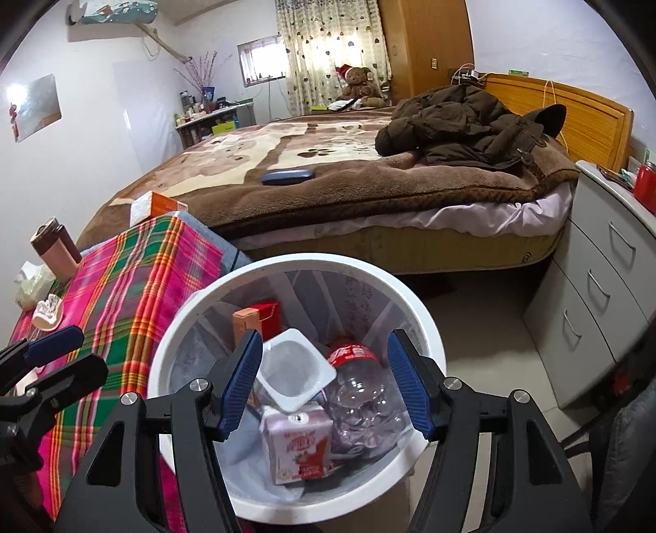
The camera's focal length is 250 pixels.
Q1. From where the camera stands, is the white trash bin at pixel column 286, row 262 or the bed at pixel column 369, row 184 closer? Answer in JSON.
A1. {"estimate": "white trash bin"}

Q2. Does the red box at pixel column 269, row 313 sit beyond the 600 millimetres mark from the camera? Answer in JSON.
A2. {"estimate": false}

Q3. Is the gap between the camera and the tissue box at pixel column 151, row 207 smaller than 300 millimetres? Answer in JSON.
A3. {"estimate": false}

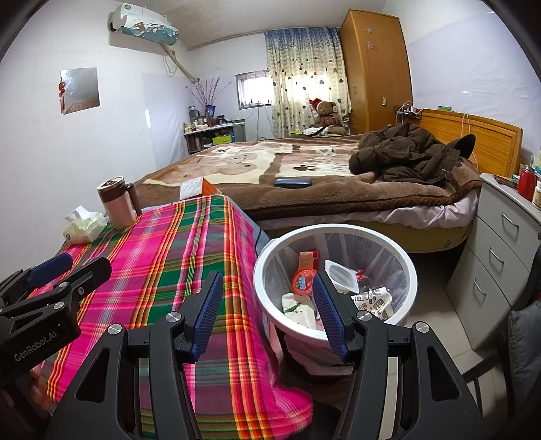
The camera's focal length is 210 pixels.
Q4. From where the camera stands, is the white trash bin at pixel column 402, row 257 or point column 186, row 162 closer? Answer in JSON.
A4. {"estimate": "white trash bin at pixel column 402, row 257"}

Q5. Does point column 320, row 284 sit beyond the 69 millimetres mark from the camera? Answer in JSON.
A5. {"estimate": true}

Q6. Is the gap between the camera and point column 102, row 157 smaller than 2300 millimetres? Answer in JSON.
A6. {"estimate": true}

